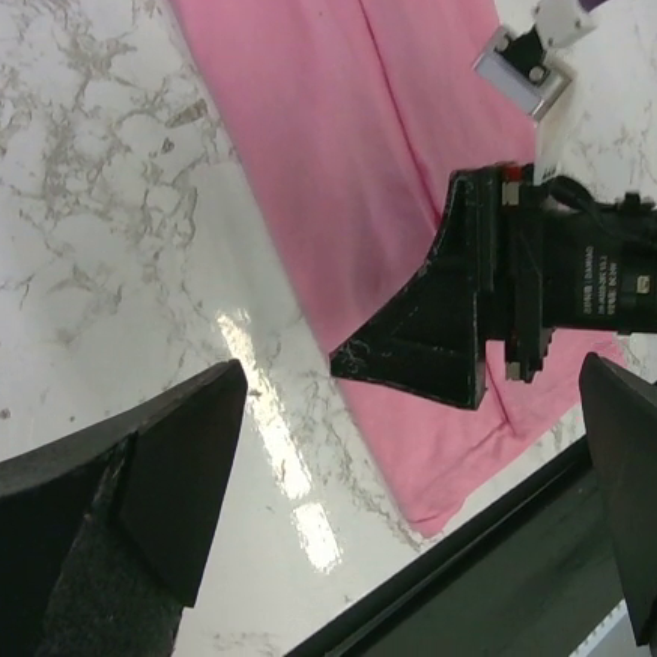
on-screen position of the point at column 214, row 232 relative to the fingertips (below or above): above
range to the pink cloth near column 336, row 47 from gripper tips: 11 inches
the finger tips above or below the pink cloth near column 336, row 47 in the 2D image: below
